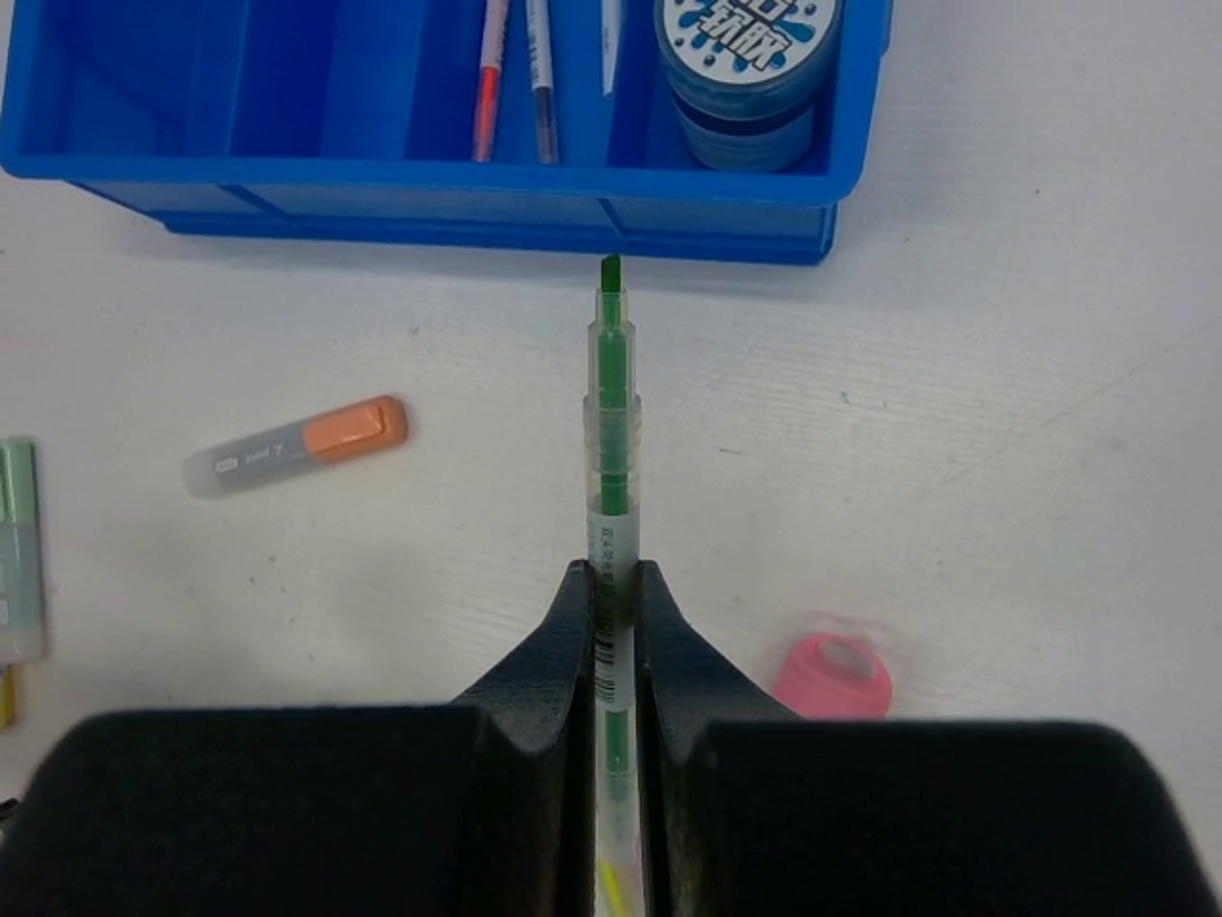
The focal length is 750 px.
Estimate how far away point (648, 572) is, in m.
0.133
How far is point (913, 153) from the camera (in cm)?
31.3
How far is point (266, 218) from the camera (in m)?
0.348
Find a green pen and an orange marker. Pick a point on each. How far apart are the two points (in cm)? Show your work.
Green pen: at (23, 631), depth ≈ 38.7 cm
Orange marker: at (354, 430), depth ≈ 34.4 cm
Difference across the image ≈ 21.5 cm
Depth difference = 38.7 - 34.4 = 4.3 cm
Total distance = √(difference across the image² + depth difference²) = √(21.5² + 4.3²) = 21.9 cm
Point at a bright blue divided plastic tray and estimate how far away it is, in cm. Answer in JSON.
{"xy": [308, 119], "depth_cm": 35.7}
